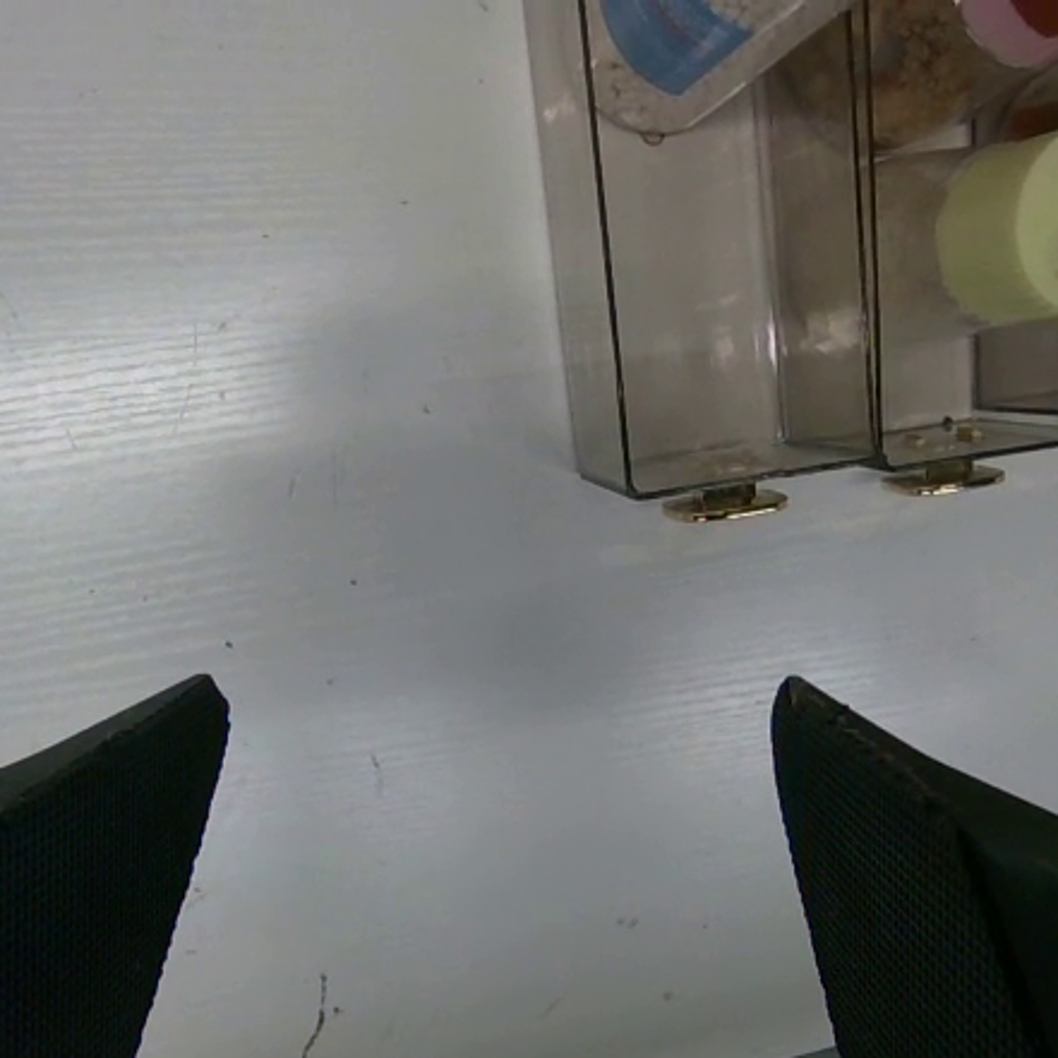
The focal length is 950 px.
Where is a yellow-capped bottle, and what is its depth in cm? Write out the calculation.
Location: (1047, 219)
Edge pixels: (1009, 141), (1038, 319)
Span in the image = √((1038 − 1009)² + (319 − 141)²) = 180 px
Real span ≈ 4.6 cm
Distance from the camera = focal length × real span ÷ span in the image = 950 × 4.6 ÷ 180 = 24.3 cm
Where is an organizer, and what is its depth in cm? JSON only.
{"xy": [723, 361], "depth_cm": 33.4}
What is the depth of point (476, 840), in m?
0.352
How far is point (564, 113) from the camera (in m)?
0.306
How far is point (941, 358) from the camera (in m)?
0.351
